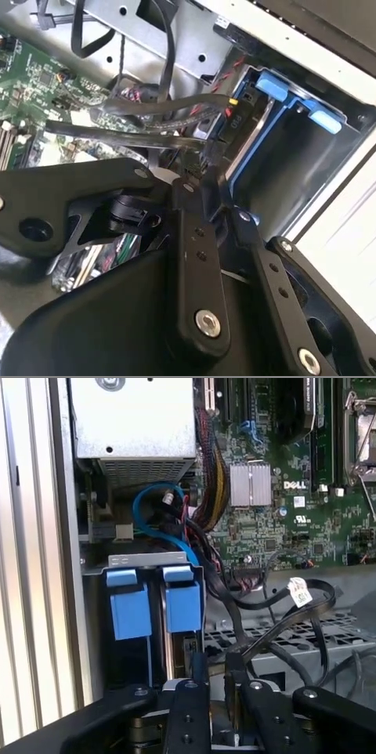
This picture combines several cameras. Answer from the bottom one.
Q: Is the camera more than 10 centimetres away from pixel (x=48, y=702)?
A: Yes
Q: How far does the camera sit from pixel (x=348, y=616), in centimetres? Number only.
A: 36
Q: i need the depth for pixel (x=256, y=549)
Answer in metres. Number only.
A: 0.33
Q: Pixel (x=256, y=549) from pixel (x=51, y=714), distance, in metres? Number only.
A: 0.24
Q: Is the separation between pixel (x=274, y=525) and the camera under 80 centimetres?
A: Yes
